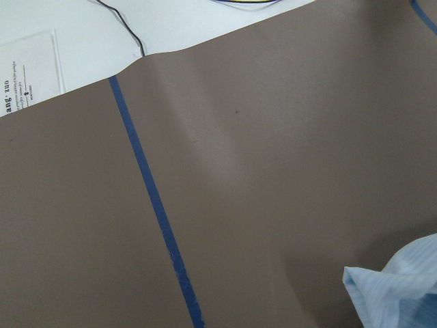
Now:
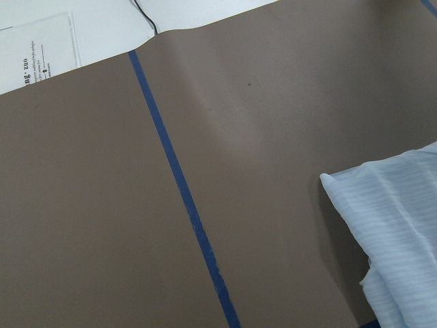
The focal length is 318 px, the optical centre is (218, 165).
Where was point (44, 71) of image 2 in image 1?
[26, 94]
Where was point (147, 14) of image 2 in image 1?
[133, 31]
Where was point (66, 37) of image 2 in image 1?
[49, 56]
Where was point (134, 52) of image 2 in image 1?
[115, 78]
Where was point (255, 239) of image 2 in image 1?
[244, 287]
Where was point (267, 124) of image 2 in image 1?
[256, 156]
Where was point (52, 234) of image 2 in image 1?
[26, 284]
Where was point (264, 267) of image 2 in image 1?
[253, 320]
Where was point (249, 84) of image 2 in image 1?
[237, 112]
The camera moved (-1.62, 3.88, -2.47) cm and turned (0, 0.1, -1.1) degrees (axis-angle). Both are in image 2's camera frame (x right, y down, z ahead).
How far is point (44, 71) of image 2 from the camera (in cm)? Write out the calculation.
Same point in image 1: (26, 94)
Lens distortion: small
With the camera's turn undone = (26, 94) rotated by (0, -0.1, 1.1) degrees = (27, 90)
Disparity in y = 90 - 71 = 19 px
Pixels from centre = 90 - 165 = -75 px
Depth = (focal length * move down - pixels from centre * move ahead) / disparity = (318 * 3.88 - (-75) * (-2.47)) / 19 = (1233.84 - 185.25) / 19 = 1048.59 / 19 = 55.2 cm
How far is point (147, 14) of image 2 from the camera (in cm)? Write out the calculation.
Same point in image 1: (133, 31)
Lens distortion: small
With the camera's turn undone = (133, 31) rotated by (0, -0.1, 1.1) degrees = (135, 29)
Disparity in y = 29 - 14 = 15 px
Pixels from centre = 29 - 165 = -136 px
Depth = (focal length * move down - pixels from centre * move ahead) / disparity = (318 * 3.88 - (-136) * (-2.47)) / 15 = (1233.84 - 335.92) / 15 = 897.92 / 15 = 59.9 cm
